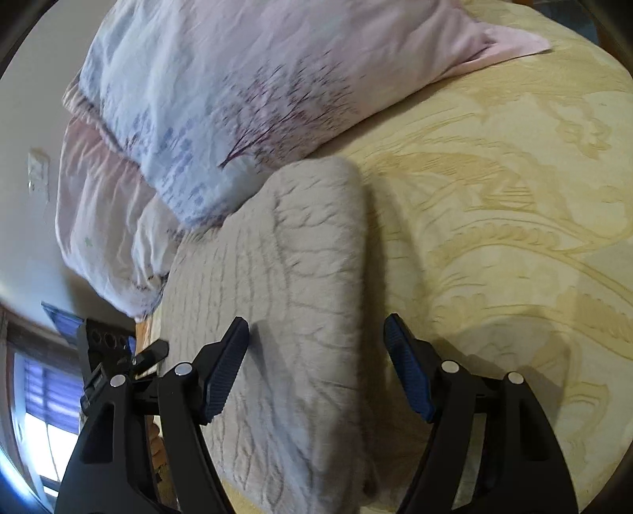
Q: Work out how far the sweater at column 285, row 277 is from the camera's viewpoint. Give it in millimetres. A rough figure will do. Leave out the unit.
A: 127
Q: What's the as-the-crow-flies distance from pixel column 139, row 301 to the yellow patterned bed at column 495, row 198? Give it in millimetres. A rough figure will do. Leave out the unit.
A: 634
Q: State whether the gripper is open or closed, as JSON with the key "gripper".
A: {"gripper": "open"}
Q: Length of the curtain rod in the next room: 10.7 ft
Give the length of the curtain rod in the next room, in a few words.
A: 10.7 ft
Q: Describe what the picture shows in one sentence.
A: A black gripper is over a folded beige cable-knit item on a bed with a yellow patterned cover and pale floral pillows.
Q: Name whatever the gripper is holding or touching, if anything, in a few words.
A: Nothing clearly held; it's near beige knitwear.
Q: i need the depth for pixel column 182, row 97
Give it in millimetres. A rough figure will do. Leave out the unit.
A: 151
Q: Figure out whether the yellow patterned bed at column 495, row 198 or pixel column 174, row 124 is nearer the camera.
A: yellow patterned bed at column 495, row 198
